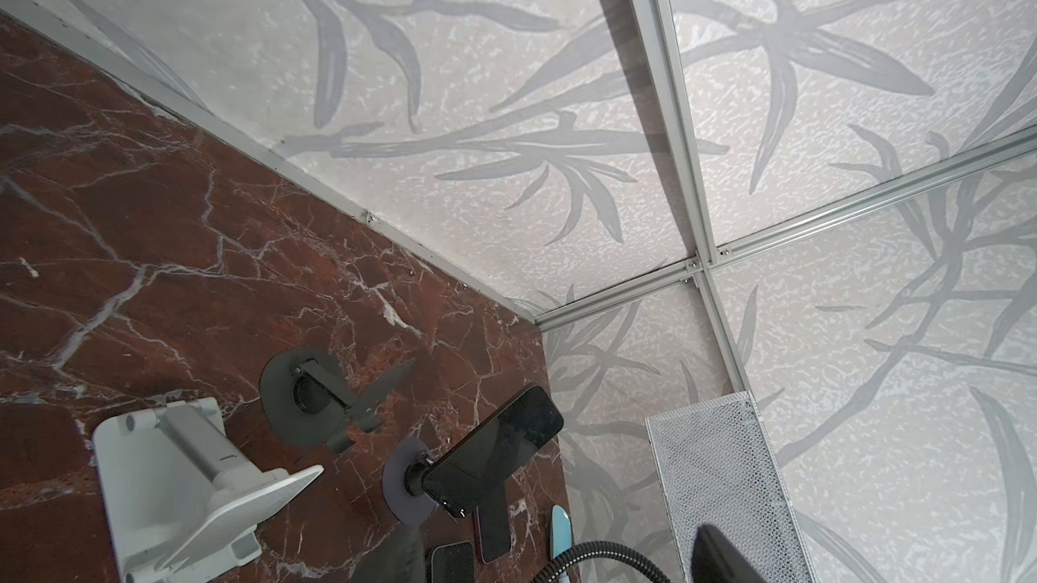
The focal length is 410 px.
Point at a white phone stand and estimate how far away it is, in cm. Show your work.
Pixel: (187, 492)
Endpoints: (192, 401), (231, 568)
Size in the image = sqrt((231 - 192)^2 + (568 - 401)^2) = 171 px
Actual size ≈ 10.8 cm
Depth = focal length * actual size / size in the image = 410 * 10.8 / 171 = 25.9 cm
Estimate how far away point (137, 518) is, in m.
0.24
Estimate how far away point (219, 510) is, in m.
0.20
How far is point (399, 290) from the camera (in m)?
0.52
